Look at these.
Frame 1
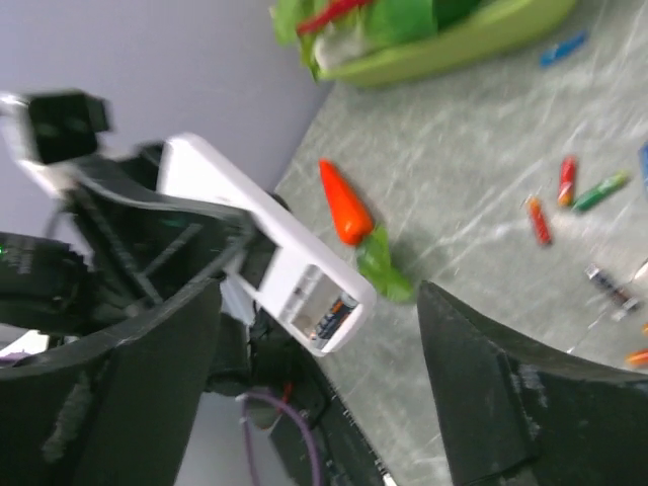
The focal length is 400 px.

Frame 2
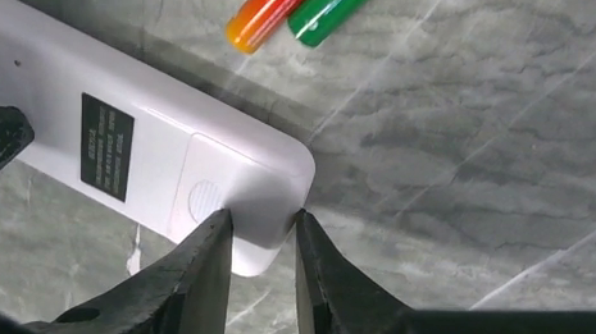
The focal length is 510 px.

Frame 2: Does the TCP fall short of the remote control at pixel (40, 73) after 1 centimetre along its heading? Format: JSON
{"estimate": true}

